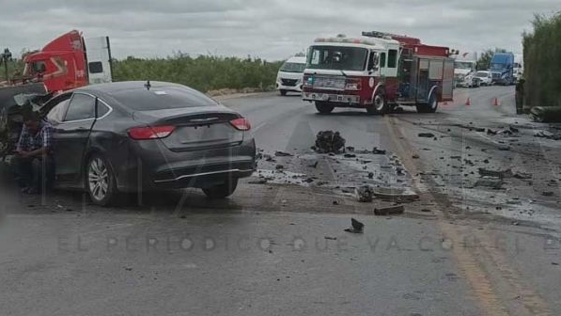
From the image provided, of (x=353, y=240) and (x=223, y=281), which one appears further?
(x=353, y=240)

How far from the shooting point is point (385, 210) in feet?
32.9

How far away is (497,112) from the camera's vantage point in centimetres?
3249

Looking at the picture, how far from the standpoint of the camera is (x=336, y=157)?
15374 mm

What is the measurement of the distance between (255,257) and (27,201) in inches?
171

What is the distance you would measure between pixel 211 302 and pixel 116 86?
17.1 feet

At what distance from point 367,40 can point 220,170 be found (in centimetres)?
1848

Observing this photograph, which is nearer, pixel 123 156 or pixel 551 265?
pixel 551 265

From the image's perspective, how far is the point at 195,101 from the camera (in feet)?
34.6

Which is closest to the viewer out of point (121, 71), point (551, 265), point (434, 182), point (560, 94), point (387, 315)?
point (387, 315)

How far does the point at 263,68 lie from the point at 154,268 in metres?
58.0

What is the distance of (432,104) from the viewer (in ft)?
105

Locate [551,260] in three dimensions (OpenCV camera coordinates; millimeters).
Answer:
(2472, 934, 7506)

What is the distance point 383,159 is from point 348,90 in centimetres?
1217

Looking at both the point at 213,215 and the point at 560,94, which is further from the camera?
the point at 560,94

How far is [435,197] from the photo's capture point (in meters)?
11.1

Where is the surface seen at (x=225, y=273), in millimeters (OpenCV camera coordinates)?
(-463, 968, 7096)

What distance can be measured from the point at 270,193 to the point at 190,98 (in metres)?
1.83

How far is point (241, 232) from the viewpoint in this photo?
8840 millimetres

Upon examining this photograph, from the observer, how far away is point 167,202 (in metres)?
10.7

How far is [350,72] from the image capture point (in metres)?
27.4

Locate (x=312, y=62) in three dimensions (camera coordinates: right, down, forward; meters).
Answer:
(1.08, -3.21, 28.01)

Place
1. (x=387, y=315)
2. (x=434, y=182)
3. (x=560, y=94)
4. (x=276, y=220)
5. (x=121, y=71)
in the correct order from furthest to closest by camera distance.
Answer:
(x=121, y=71), (x=560, y=94), (x=434, y=182), (x=276, y=220), (x=387, y=315)
